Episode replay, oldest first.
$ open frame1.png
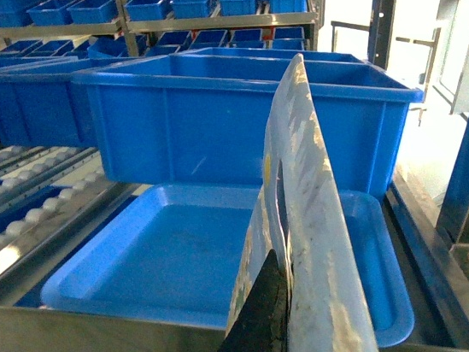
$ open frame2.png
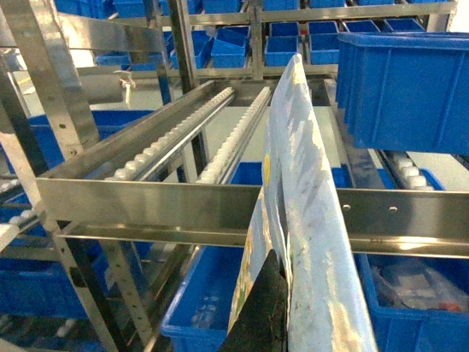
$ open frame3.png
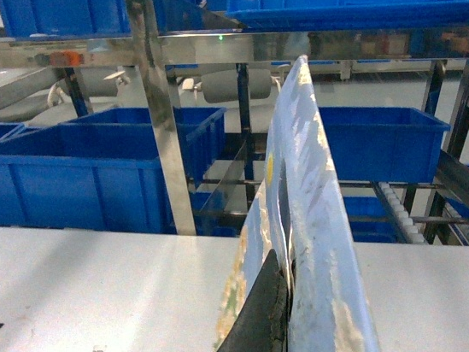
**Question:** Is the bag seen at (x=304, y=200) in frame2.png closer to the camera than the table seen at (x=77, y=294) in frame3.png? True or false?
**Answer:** True.

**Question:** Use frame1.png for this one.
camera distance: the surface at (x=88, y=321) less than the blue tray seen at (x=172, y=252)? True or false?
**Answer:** True.

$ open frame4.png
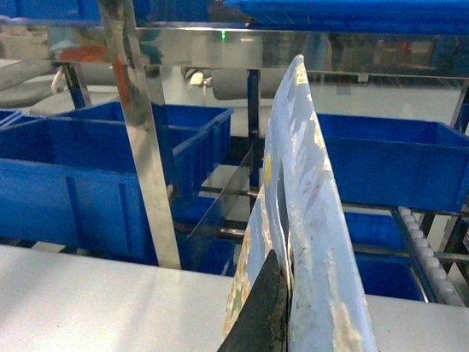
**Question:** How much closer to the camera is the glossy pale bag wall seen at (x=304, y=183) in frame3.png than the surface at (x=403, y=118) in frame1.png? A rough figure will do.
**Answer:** 34 cm.

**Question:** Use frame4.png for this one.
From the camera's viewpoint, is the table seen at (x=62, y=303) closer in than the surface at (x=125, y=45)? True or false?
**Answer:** False.

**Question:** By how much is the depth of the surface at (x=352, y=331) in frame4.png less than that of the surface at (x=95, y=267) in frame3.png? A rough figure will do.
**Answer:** 53 cm.

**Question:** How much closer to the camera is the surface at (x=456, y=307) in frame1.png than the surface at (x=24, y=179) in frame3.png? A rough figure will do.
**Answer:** 45 cm.

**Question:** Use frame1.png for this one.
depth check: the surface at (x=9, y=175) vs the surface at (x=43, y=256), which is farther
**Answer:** The surface at (x=9, y=175).

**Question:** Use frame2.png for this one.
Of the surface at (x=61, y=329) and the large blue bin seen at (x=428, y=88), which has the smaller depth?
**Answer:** The large blue bin seen at (x=428, y=88).

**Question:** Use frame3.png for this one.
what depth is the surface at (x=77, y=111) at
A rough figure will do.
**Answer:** About 136 cm.

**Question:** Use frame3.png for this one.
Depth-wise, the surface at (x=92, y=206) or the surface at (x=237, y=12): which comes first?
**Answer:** The surface at (x=237, y=12).

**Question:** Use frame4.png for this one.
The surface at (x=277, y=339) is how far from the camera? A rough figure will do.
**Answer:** About 7 cm.

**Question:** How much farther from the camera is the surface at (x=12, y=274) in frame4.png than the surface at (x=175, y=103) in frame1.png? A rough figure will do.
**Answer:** 8 cm.

